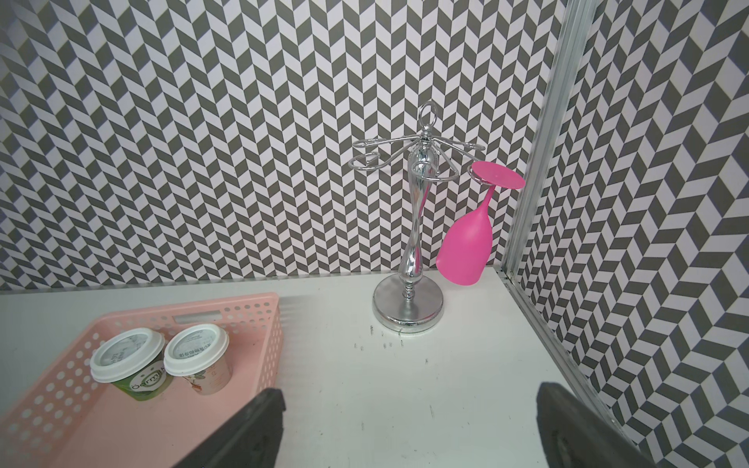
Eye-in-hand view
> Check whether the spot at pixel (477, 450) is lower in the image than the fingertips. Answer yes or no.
Yes
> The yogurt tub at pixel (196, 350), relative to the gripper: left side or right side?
Left
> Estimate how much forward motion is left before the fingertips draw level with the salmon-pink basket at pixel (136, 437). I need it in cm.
Approximately 13.0 centimeters
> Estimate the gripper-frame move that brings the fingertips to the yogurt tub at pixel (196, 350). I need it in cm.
27.5 centimeters to the left / 19.2 centimeters down / 19.6 centimeters forward
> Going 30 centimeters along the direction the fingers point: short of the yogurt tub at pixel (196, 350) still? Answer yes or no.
No
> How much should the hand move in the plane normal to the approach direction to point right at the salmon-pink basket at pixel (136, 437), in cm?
33.0 centimeters to the left / 26.3 centimeters down
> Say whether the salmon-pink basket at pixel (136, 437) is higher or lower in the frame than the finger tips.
Lower
